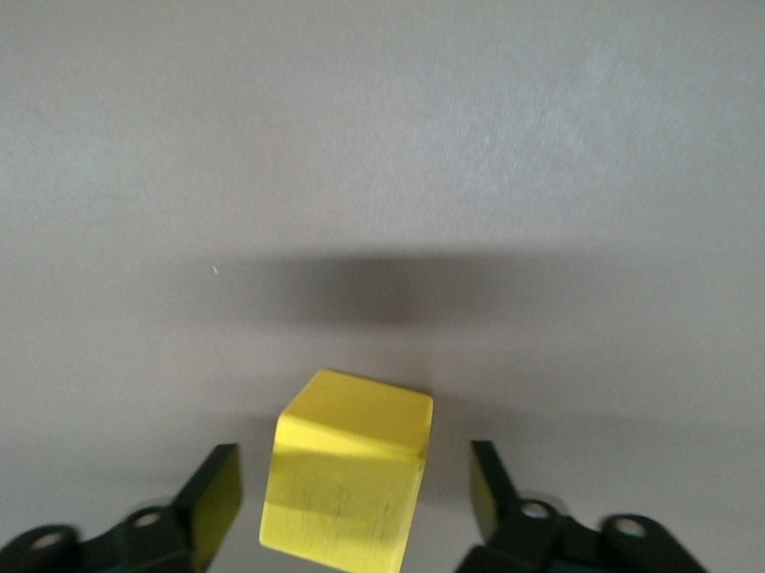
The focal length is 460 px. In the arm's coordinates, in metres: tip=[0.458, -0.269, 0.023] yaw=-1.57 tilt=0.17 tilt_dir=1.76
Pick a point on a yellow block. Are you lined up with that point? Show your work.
Yellow block: pixel (347, 475)
Going straight down, the gripper lands at: (355, 456)
Error right in the image ≈ 0.000 m
Error up in the image ≈ 0.000 m
Image right, in the arm's axes = (cos(yaw), sin(yaw)) = (cos(-1.57), sin(-1.57)) = (0.001, -1.000)
Image up, in the arm's axes = (-sin(yaw), cos(yaw)) = (1.000, 0.001)
Move = error right × image right + error up × image up = 0.000 × (0.001, -1.000) + 0.000 × (1.000, 0.001) = (0.000, 0.000) m
Goal = tip + move = (0.458, -0.269) + (0.000, 0.000) = (0.458, -0.269) m
Distance to move = √(0.000² + 0.000²) = 0.000 m
Lined up (within 0.02 m)? 0.000 < 0.02, so yes
